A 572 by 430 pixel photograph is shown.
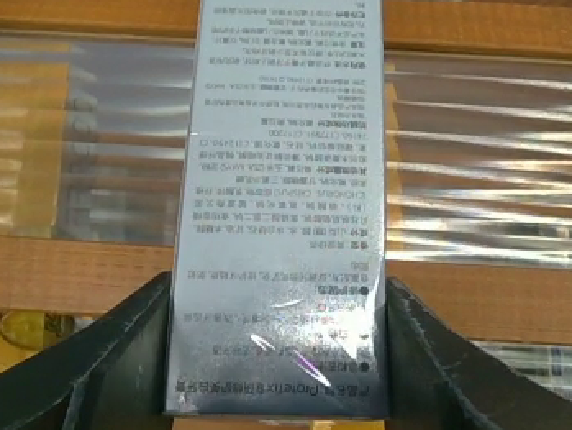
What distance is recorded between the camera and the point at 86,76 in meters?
0.20

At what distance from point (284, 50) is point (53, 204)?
0.277 ft

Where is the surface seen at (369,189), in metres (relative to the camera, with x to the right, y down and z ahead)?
(0.018, -0.006, 0.137)

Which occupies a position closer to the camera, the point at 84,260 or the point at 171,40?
the point at 84,260

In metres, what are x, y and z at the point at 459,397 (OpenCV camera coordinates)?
(0.021, 0.022, 0.077)

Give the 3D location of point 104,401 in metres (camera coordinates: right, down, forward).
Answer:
(-0.025, 0.025, 0.089)

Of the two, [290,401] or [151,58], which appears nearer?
[290,401]

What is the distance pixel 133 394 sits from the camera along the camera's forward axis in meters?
0.10

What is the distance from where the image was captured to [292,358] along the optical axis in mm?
126

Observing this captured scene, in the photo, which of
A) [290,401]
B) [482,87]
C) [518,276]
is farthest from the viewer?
[482,87]

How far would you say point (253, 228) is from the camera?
135mm

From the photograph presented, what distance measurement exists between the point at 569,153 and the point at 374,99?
7.5cm

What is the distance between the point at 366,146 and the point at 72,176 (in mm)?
94

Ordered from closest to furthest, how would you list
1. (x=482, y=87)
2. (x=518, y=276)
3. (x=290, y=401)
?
(x=290, y=401)
(x=518, y=276)
(x=482, y=87)

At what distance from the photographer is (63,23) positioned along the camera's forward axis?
7.67 inches

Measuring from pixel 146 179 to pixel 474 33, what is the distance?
108mm

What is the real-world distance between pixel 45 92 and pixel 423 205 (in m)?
0.12

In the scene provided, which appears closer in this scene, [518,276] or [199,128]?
[199,128]

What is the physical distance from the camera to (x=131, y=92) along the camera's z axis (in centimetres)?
19.6

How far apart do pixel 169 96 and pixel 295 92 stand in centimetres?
6.4

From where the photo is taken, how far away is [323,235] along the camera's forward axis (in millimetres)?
134

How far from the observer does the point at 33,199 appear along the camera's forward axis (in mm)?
185

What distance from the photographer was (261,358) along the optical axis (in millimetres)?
127
